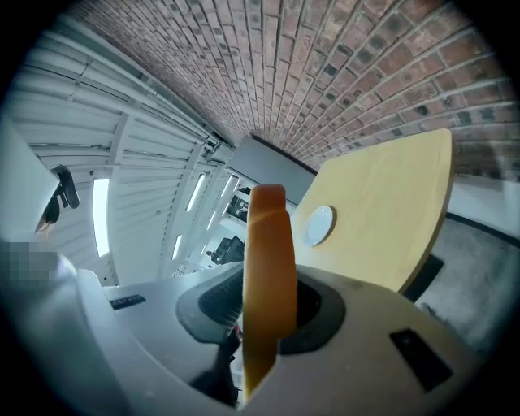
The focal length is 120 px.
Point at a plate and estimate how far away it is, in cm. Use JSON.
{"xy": [318, 226], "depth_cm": 39.9}
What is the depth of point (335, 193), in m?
0.41
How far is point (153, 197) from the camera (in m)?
2.37
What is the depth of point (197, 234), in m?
5.00
